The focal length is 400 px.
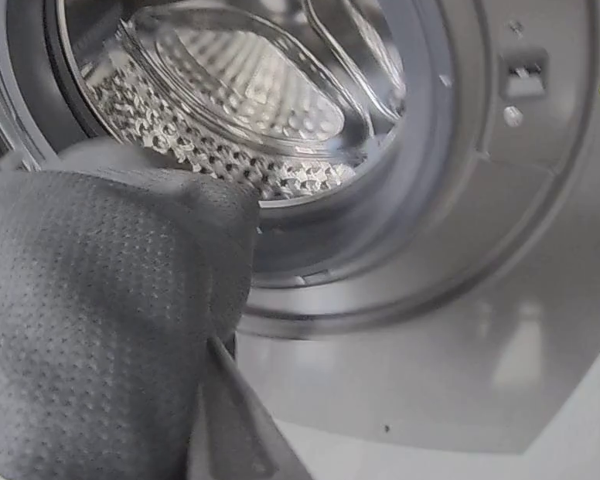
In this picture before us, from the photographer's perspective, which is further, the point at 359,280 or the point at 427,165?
the point at 359,280

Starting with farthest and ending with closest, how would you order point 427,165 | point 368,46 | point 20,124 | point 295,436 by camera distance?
point 295,436 → point 368,46 → point 20,124 → point 427,165

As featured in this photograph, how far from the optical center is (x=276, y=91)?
21.00 inches

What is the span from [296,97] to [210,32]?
0.15m

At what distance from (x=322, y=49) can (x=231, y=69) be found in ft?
0.45

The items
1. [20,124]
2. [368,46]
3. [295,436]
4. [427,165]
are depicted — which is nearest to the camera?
[427,165]

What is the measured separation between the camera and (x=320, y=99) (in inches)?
20.89

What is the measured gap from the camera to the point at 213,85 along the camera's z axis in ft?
1.76

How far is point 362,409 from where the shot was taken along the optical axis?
1.448ft

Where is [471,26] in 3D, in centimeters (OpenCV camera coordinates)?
(8.1, -8.6, 16.2)

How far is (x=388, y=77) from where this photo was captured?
0.49m

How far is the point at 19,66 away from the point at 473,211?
13.14 inches

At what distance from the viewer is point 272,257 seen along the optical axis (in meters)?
0.31

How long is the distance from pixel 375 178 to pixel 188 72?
0.38 meters

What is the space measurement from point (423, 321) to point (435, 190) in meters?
0.12

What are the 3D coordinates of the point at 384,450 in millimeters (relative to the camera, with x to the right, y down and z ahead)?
(113, 257, 506)

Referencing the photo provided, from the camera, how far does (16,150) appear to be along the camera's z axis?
0.31m

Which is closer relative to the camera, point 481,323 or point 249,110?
point 481,323

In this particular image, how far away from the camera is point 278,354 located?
39.9 centimetres

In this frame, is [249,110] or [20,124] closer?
[20,124]

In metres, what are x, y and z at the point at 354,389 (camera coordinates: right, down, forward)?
(0.057, 0.145, 0.411)

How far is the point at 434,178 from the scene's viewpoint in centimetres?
22.0
